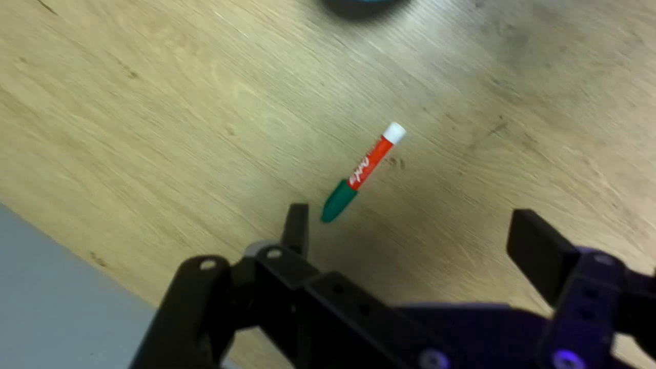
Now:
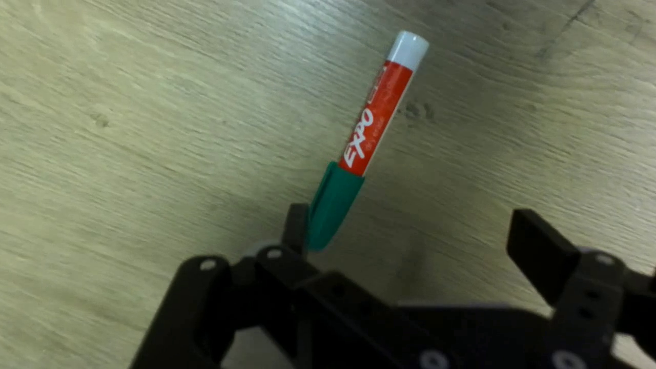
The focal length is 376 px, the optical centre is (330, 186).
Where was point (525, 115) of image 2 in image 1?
[456, 177]
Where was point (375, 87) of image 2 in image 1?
[373, 147]
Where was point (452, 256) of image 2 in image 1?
[401, 244]
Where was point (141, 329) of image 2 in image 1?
[226, 242]
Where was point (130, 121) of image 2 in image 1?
[245, 135]
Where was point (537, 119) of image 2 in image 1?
[463, 180]
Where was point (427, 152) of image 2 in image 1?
[397, 185]
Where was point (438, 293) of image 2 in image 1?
[390, 262]
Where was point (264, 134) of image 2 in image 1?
[312, 156]
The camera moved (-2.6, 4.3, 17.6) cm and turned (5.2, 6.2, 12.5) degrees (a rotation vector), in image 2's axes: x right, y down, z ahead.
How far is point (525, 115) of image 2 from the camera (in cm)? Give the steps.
Match in image 1: (456, 177)
Lens distortion: small
With the camera's turn undone = (456, 177) rotated by (-5.2, -6.2, -12.5) degrees = (411, 189)
Shift in x = 411 - 525 = -114 px
Pixels from centre = 411 - 330 = 81 px
Depth = (focal length * move right - pixels from centre * move ahead) / shift = (376 * (-2.6) - 81 * 17.6) / (-114) = (-977.6 - 1425.6) / (-114) = -2403.2 / (-114) = 21.1 cm
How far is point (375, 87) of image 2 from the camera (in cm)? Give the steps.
Match in image 1: (373, 147)
Lens distortion: small
With the camera's turn undone = (373, 147) rotated by (-5.2, -6.2, -12.5) degrees = (327, 177)
Shift in y = 177 - 87 = 90 px
Pixels from centre = 177 - 186 = -9 px
Depth = (focal length * move down - pixels from centre * move ahead) / shift = (376 * 4.3 - (-9) * 17.6) / 90 = (1616.8 - (-158.4)) / 90 = 1775.2 / 90 = 19.7 cm
